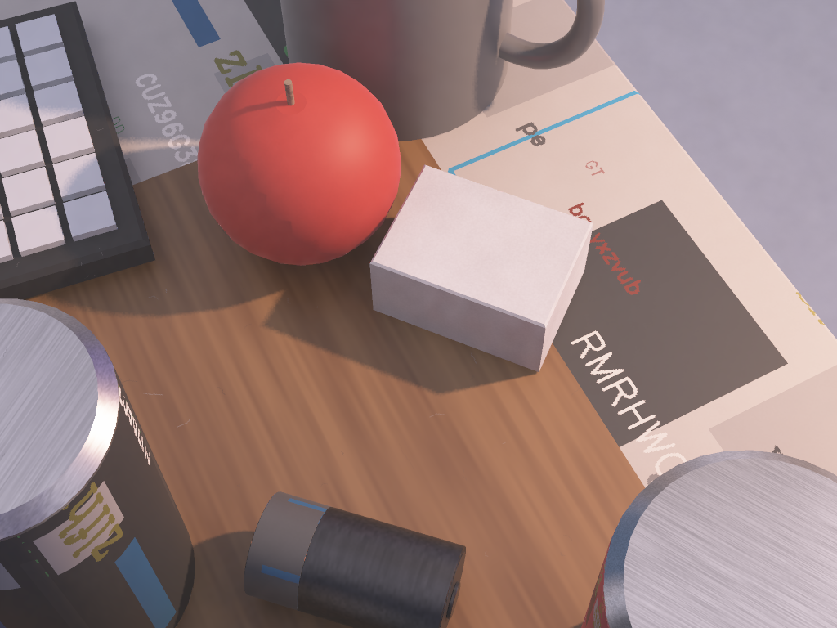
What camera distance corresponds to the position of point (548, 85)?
50.7cm

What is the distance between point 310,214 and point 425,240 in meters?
0.041

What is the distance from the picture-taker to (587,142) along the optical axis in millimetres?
491

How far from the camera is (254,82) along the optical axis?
1.398 ft

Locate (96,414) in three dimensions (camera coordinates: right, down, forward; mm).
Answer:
(-76, 24, 294)

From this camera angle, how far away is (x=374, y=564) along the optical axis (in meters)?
0.367

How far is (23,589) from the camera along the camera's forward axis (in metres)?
0.309

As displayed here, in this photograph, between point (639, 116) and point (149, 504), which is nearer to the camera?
point (149, 504)

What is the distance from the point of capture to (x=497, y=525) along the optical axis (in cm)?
40.8

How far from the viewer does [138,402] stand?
17.04 inches

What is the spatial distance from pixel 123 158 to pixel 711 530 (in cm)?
27.9

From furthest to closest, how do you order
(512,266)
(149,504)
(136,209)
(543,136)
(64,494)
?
(543,136) > (136,209) > (512,266) > (149,504) > (64,494)

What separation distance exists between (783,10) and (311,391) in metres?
1.479

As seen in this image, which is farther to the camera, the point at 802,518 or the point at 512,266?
the point at 512,266

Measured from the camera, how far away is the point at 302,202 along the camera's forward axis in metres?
0.413

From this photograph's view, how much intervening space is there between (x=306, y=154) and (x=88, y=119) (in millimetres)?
117

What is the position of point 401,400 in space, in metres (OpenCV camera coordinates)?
(-0.006, 0.030, 0.433)

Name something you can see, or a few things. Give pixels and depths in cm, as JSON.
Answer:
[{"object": "battery", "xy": [351, 567], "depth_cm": 36.8}]
